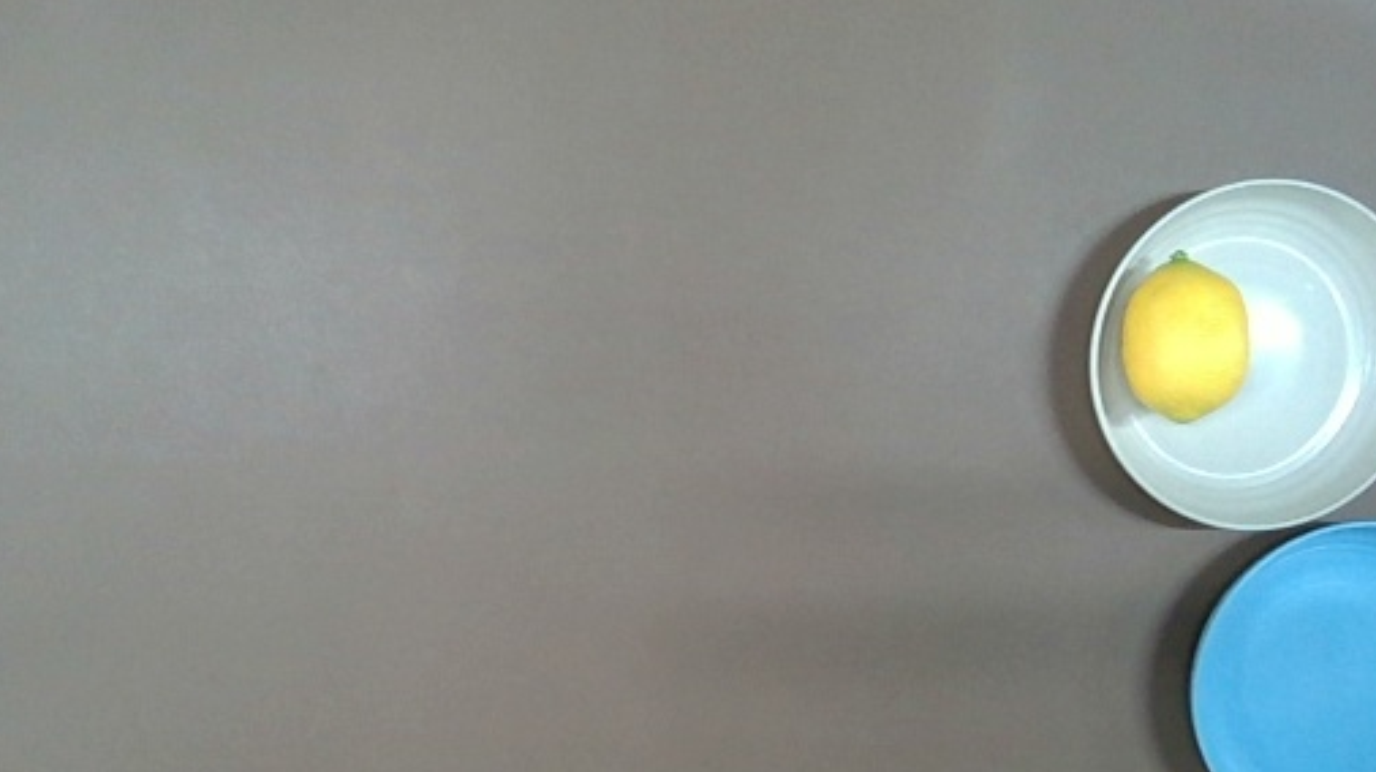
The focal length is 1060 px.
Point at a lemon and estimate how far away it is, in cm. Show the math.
Pixel: (1184, 322)
Endpoints: (1148, 404), (1224, 278)
Apparent size = √((1224 - 1148)² + (404 - 278)²) = 147 px
True size ≈ 7.6 cm
Distance = focal length × true size / apparent size = 1060 × 7.6 / 147 = 54.8 cm
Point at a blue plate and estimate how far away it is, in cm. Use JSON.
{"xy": [1331, 648], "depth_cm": 62.5}
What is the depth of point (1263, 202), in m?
0.588
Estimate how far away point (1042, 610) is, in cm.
62.6
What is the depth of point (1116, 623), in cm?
62.8
